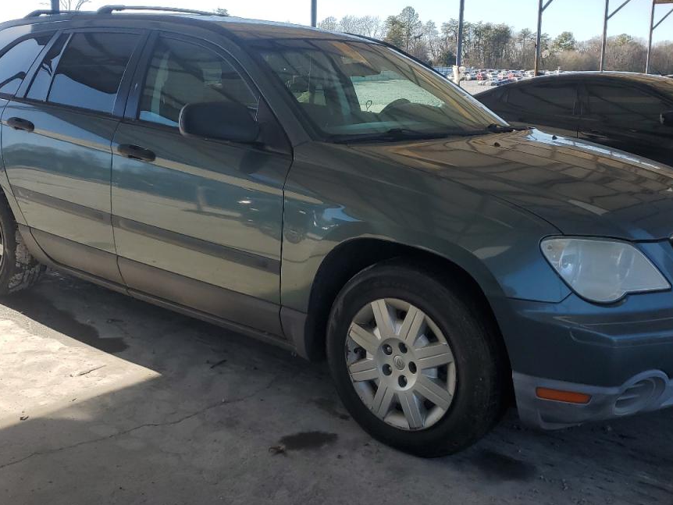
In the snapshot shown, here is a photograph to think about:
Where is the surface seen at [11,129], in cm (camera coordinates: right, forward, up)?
(-191, 440, 72)

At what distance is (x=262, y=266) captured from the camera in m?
3.31

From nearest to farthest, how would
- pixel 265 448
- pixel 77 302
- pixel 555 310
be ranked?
pixel 555 310 → pixel 265 448 → pixel 77 302

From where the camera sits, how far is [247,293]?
341 centimetres

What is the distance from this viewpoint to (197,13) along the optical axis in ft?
14.5

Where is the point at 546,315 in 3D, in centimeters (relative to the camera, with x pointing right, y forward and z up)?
(74, 262, -22)

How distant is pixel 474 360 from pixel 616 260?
626mm

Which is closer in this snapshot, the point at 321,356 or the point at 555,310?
the point at 555,310

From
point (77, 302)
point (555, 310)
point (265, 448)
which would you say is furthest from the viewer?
point (77, 302)

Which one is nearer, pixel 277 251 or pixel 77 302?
pixel 277 251

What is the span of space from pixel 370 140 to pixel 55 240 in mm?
2047

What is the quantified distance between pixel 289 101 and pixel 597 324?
1666 mm

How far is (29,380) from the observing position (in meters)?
3.74

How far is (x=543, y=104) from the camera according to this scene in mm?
8041

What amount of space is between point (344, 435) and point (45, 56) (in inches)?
113

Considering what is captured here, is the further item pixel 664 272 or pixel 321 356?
pixel 321 356

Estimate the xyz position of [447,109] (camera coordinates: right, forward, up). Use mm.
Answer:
(601, 4013, 771)

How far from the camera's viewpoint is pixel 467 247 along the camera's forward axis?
2.74m

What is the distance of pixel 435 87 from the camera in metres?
4.27

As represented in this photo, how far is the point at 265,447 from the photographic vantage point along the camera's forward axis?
3145 millimetres

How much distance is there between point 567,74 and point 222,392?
591cm

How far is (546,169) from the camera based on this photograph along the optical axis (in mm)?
3169

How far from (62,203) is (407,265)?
7.20 feet
